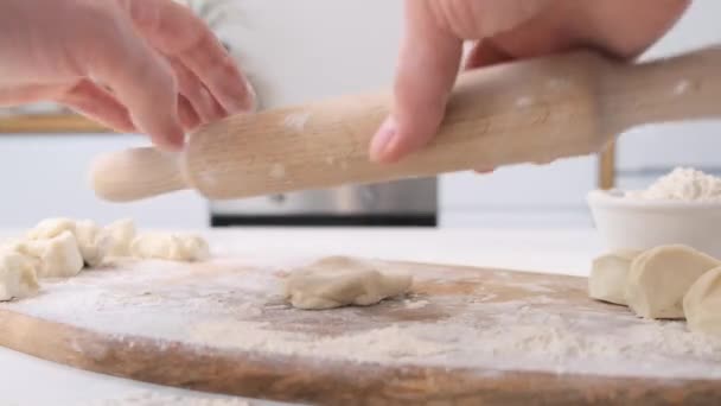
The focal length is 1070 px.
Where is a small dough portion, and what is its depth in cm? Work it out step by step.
Position in the image: (342, 284)
Edge pixels: (285, 287), (412, 281)
Size in the image = √((412 - 285)² + (287 - 281)²) = 127 px
True size ≈ 6.3 cm
Depth = focal length × true size / size in the image = 1070 × 6.3 / 127 = 53.1 cm
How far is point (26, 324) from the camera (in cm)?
50.3
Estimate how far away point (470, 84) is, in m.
0.481
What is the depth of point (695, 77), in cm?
44.1
